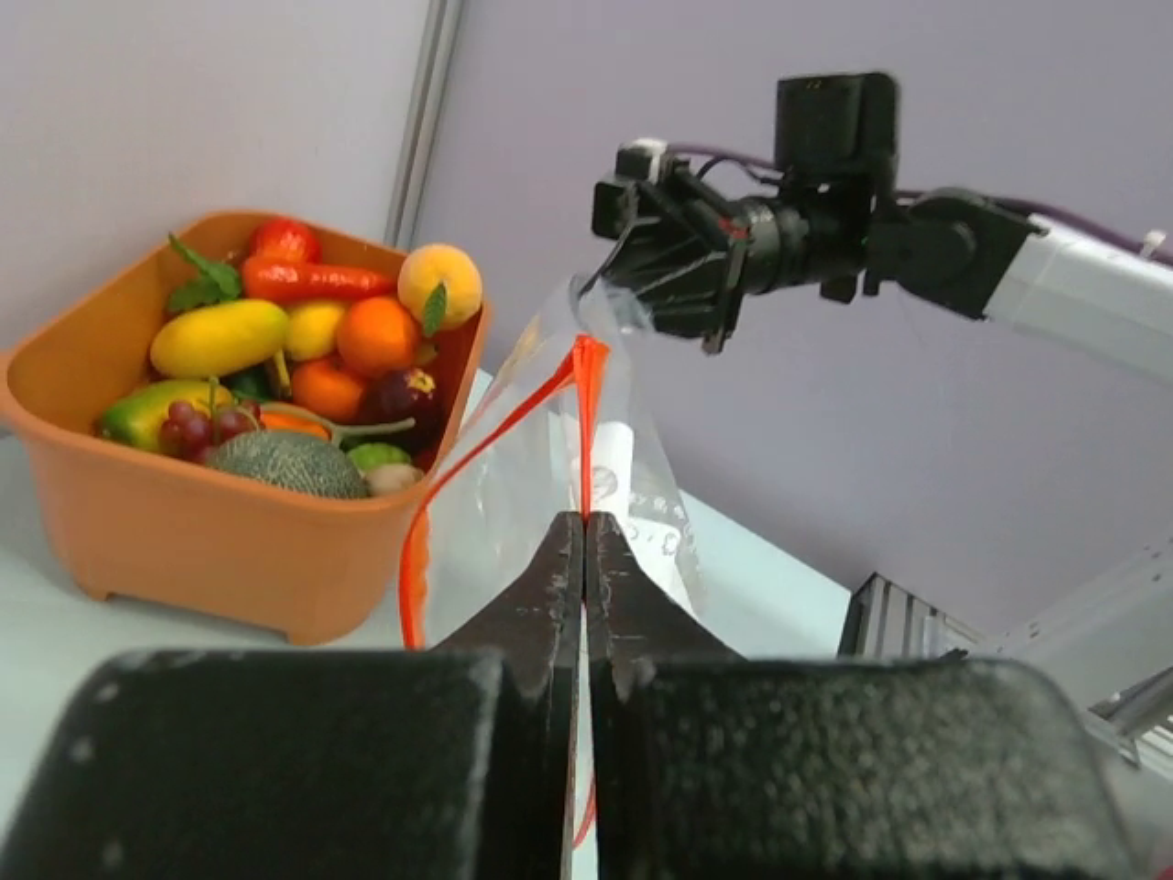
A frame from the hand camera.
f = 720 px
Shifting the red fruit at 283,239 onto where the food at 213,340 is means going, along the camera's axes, 2.2 centimetres to the left, 10.5 centimetres down and 8.3 centimetres back.
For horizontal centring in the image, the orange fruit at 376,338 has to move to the right.
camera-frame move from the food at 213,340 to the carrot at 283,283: 4.0 centimetres to the right, 5.5 centimetres up and 4.2 centimetres forward
